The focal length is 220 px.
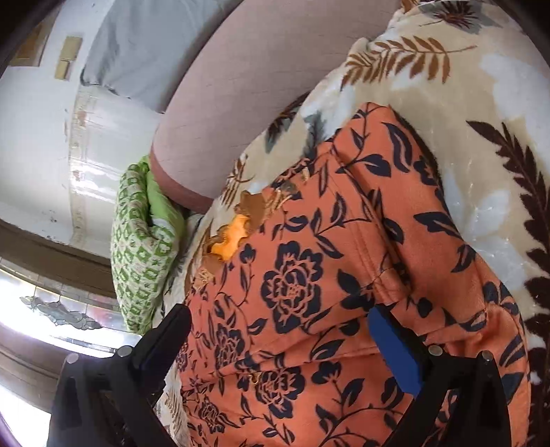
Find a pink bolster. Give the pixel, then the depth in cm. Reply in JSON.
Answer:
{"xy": [256, 82], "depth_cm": 32.5}

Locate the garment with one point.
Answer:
[309,275]

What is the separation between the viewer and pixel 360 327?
4.69 inches

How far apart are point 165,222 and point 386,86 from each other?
0.484 metres

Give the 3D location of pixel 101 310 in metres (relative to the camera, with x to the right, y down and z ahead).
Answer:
(-0.962, 0.455, 0.831)

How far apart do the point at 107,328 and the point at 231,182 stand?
1125 millimetres

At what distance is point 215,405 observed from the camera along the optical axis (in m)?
0.206

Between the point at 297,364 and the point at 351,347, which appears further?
the point at 297,364

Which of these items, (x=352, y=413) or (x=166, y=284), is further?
(x=166, y=284)

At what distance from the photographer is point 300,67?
0.301 meters

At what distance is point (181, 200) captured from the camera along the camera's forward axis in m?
0.517

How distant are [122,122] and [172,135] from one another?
1.303 feet

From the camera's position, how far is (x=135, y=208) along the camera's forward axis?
0.477m

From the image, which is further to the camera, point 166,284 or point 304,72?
point 166,284

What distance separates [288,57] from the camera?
0.291m

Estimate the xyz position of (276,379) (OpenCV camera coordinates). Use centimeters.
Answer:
(0.1, 13.5, 15.3)

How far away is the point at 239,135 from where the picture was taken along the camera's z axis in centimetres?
39.6

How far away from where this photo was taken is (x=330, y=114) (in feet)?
0.704

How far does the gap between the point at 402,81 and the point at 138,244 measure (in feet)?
1.840

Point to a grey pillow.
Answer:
(151, 40)

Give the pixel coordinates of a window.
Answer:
(35, 310)
